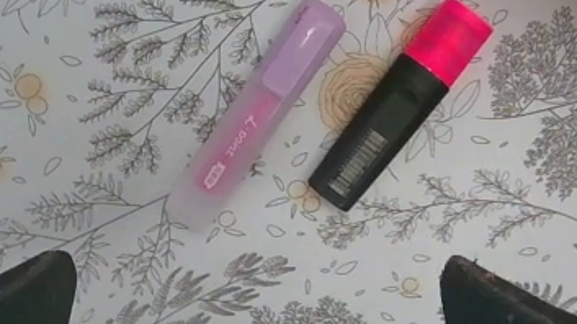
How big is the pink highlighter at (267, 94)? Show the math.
Physical size ≈ 12.2 cm
Edge pixels: (180, 222), (328, 7)
Size in the image = √((328 − 180)² + (222 − 7)²) = 261 px
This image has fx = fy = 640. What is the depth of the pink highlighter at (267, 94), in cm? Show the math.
Depth = focal length × physical size / size in the image = 640 × 12.2 / 261 = 29.9 cm
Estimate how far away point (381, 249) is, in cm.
31.0
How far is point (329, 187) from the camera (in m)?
0.294
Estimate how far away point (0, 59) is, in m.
0.303
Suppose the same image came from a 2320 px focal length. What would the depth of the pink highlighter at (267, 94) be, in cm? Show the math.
Depth = focal length × physical size / size in the image = 2320 × 12.2 / 261 = 108.4 cm
